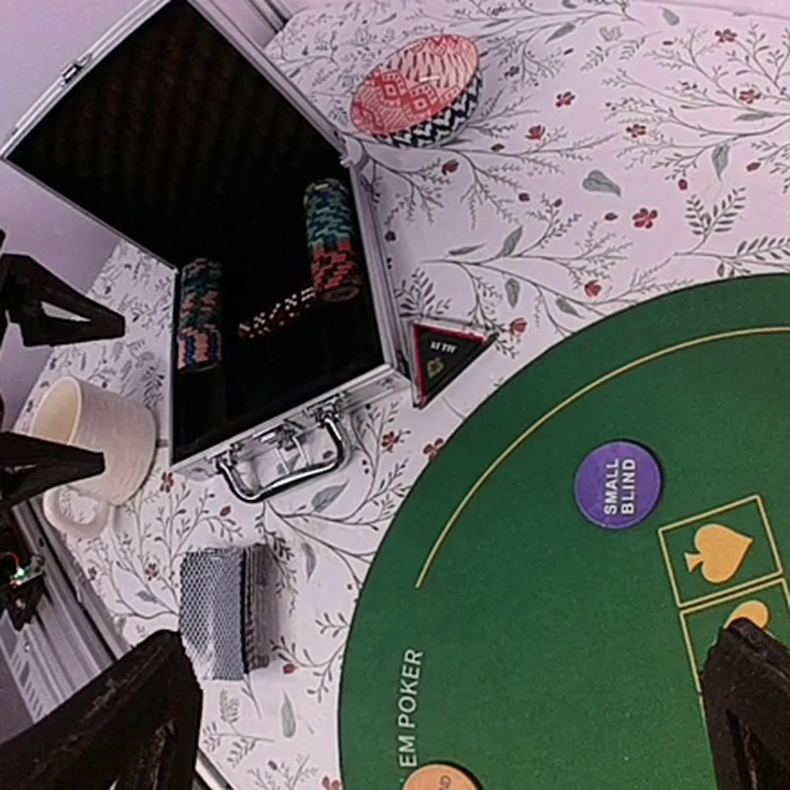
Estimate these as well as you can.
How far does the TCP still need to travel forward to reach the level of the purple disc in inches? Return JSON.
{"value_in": 8}
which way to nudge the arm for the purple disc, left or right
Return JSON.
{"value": "right"}
